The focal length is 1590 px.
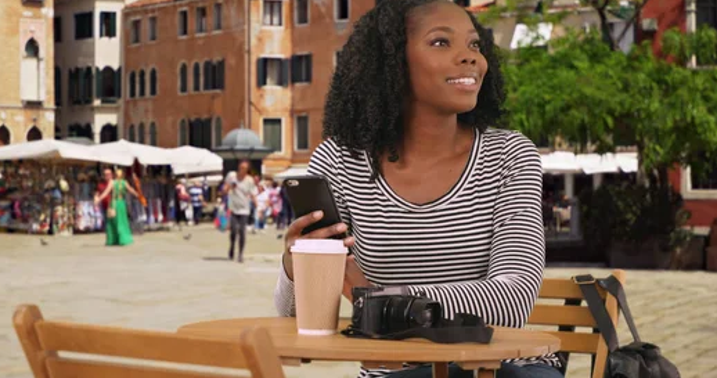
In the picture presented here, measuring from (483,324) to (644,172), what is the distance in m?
22.6

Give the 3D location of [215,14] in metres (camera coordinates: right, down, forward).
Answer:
(-6.27, -7.64, 69.60)

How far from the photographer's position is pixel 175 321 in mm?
13020

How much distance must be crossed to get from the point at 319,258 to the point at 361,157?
0.79m

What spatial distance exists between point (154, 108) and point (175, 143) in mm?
2423

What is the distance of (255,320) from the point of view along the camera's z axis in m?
3.40

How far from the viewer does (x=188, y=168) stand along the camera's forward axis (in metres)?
48.9

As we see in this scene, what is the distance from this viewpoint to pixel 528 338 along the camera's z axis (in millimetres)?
3001

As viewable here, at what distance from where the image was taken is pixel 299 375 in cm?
936

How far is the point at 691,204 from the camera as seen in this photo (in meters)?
27.3

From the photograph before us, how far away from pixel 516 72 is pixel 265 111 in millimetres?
44164

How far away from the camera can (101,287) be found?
58.0 feet

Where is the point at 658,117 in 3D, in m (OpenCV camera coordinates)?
(4.28, -1.03, 22.73)

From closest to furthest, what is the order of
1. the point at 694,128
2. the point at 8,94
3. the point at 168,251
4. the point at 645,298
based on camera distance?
the point at 645,298, the point at 694,128, the point at 168,251, the point at 8,94

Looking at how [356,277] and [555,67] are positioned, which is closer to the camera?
[356,277]

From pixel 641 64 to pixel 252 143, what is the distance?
35646 mm

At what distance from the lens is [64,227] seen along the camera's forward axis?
127ft

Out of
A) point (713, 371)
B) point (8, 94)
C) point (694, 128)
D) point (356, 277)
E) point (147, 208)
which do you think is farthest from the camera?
point (8, 94)

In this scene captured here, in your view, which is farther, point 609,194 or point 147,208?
point 147,208

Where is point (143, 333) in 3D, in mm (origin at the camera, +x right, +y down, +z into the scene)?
(-321, 215, 2367)

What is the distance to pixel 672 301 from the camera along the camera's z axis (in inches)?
653

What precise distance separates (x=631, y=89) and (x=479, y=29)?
64.5ft

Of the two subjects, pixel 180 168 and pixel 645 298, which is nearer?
pixel 645 298
